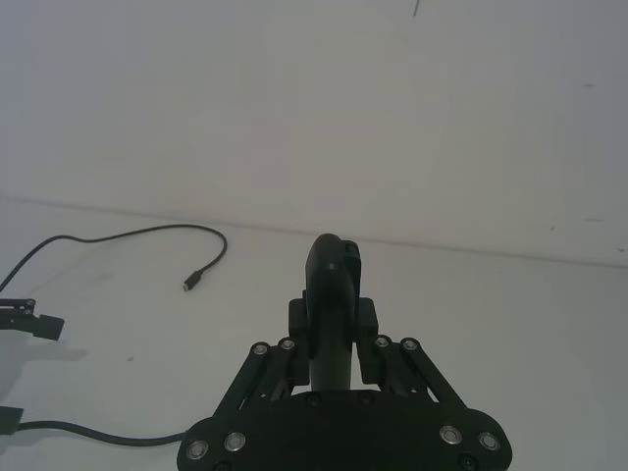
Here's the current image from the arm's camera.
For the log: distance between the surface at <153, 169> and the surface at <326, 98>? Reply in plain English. The segment joining the surface at <153, 169> and the surface at <326, 98> has a length of 31.8 centimetres.
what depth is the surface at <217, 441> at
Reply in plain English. Relative to the camera, the surface at <217, 441> sits at a depth of 9.9 centimetres.
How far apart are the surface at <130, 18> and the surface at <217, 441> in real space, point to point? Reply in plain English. Taking depth into account, the surface at <130, 18> and the surface at <217, 441> are 61.0 centimetres apart.
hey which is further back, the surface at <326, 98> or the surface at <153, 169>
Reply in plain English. Between the surface at <326, 98> and the surface at <153, 169>, the more distant from the lens is the surface at <153, 169>.
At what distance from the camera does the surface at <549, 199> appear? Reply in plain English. The image puts the surface at <549, 199> at a depth of 54.3 centimetres.
